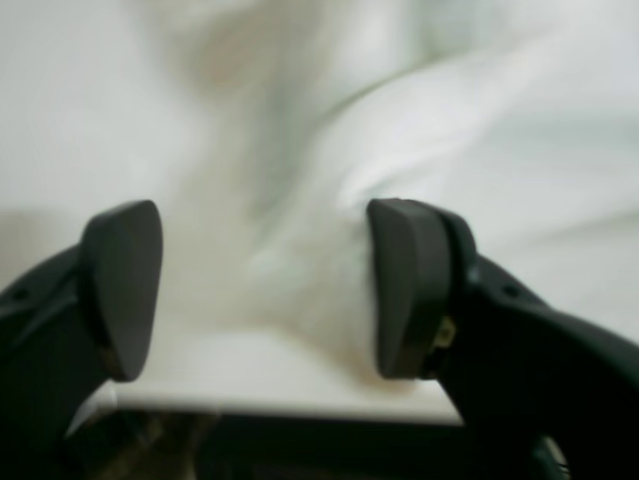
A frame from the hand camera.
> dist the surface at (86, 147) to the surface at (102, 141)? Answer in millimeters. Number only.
10
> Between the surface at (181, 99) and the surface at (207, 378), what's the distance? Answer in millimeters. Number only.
147
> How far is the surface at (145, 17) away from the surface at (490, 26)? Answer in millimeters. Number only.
147
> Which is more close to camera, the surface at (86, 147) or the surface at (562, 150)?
surface at (562, 150)
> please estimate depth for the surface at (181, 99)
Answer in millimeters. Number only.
194
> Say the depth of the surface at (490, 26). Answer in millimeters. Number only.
167
